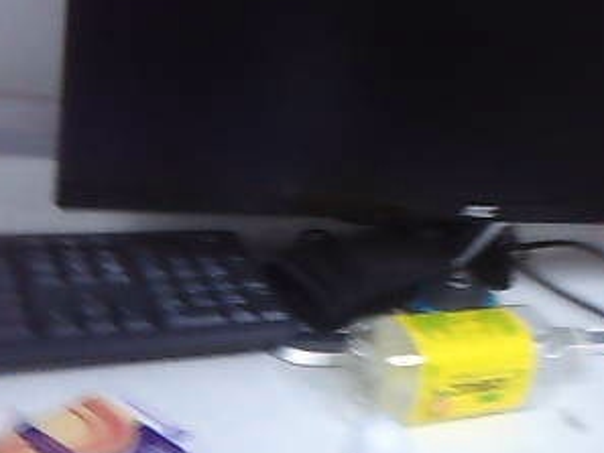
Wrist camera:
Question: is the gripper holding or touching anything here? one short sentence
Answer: No gripper is visible and nothing looks held.

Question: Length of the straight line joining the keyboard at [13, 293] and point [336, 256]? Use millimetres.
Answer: 208

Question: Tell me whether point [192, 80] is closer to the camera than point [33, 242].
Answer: yes

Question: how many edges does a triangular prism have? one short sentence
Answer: A triangular prism has nine edges.

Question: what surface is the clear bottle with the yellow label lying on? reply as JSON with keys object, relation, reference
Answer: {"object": "clear bottle with yellow label", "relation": "on", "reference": "white desk"}

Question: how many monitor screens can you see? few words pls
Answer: One screen

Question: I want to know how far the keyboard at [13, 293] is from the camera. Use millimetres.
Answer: 565

